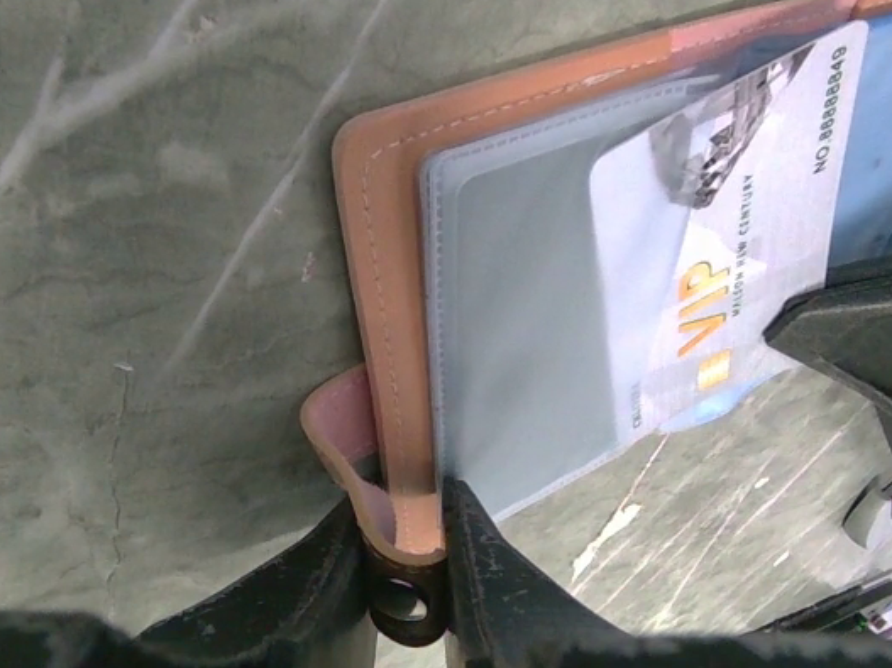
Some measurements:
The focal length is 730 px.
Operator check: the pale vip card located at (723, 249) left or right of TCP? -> right
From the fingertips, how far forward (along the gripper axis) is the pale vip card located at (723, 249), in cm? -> 3.3 centimetres
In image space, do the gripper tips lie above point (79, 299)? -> no
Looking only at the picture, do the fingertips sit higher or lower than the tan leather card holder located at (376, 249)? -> lower
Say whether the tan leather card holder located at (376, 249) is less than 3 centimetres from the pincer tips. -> no
